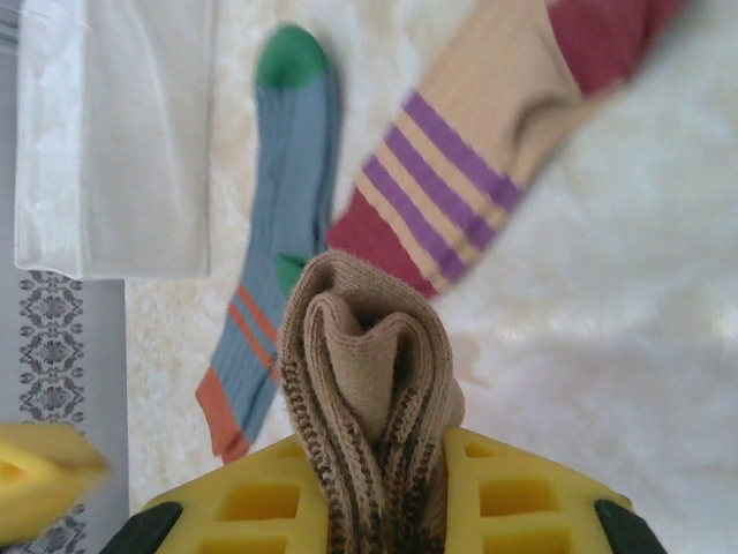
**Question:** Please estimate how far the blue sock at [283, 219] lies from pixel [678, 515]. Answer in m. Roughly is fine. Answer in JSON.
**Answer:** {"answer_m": 0.27}

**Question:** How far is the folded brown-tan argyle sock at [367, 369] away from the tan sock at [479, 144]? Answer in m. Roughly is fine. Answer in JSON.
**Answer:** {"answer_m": 0.17}

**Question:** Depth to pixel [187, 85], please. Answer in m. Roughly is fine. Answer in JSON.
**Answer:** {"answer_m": 0.41}

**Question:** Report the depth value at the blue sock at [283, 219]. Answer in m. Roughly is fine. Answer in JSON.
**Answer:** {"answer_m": 0.32}

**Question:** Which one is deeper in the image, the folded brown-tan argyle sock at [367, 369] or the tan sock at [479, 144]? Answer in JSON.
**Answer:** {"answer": "tan sock"}

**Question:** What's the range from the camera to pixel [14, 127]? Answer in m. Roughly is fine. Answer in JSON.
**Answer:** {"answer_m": 0.60}

